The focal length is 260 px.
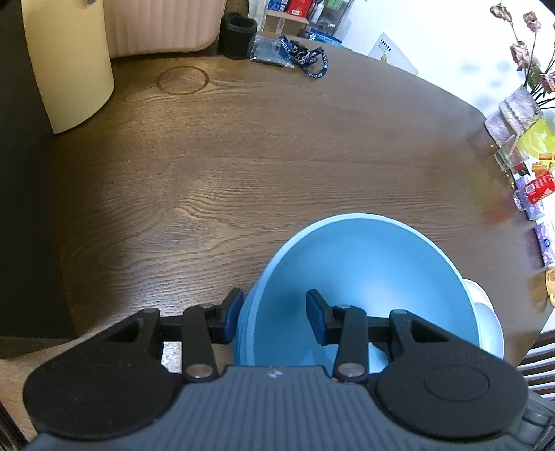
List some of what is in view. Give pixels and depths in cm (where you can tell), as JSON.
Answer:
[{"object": "cream cylinder", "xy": [69, 62]}, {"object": "blue lanyard", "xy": [305, 56], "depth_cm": 39.7}, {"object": "brown wooden table", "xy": [242, 156], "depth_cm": 29.6}, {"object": "light blue bowl", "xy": [364, 271], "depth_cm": 17.7}]

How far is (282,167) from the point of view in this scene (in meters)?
0.306

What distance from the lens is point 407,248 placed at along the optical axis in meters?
0.159

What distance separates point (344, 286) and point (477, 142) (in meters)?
0.714

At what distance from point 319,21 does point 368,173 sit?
1987mm

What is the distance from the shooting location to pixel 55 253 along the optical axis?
19.2 cm

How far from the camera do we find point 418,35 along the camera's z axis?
918 millimetres

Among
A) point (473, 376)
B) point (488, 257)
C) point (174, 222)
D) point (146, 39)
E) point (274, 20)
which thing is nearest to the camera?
point (473, 376)

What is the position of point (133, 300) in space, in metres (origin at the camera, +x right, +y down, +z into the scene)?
(-0.131, 0.063, 0.207)

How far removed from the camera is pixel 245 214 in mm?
270

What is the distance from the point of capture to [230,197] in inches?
10.71

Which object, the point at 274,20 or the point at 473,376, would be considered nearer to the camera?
the point at 473,376

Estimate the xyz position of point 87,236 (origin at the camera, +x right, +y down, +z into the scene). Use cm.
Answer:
(-19.1, 0.4, 21.2)

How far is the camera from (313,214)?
0.293m

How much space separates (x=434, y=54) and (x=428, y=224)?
1.154 meters

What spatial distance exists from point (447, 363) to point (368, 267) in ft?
0.402

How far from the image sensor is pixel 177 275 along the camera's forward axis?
0.228 m

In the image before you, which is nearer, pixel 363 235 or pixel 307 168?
pixel 363 235
